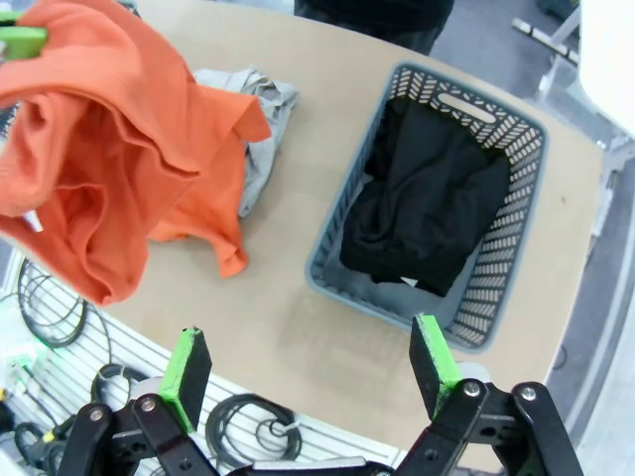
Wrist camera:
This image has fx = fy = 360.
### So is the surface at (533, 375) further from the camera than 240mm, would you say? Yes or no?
Yes.

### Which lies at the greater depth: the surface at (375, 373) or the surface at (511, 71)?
surface at (511, 71)

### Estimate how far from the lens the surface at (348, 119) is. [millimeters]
523

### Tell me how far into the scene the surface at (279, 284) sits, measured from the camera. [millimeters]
503

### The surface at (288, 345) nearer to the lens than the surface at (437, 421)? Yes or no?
No.

